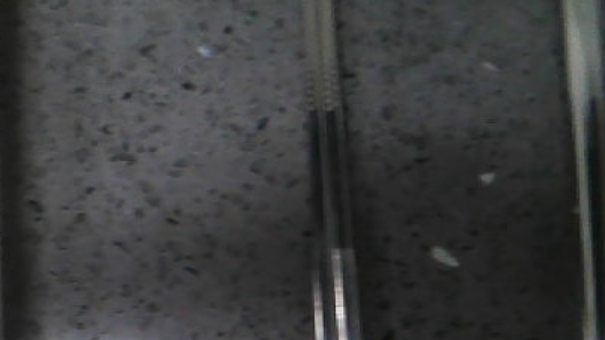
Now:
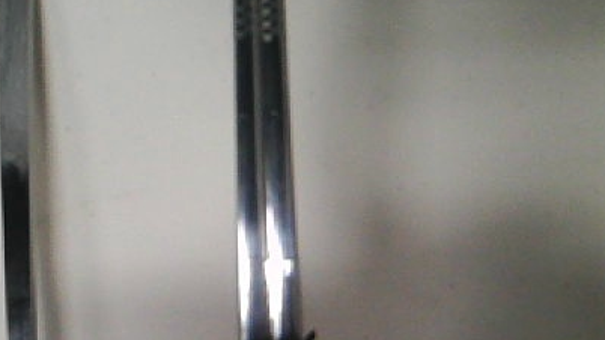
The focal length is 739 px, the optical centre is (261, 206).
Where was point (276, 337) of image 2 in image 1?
moved
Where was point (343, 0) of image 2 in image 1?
out of view
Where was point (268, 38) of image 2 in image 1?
moved
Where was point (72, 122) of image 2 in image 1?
out of view
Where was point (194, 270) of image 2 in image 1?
out of view
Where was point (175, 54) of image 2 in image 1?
out of view
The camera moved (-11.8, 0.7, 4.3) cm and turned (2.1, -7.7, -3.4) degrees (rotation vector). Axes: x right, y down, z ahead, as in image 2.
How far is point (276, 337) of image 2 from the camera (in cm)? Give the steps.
In image 1: it moved, so can't triangulate
Estimated depth: about 11.4 cm
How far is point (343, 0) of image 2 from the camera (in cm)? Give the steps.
In image 1: out of view, so can't triangulate
Estimated depth: about 16.7 cm
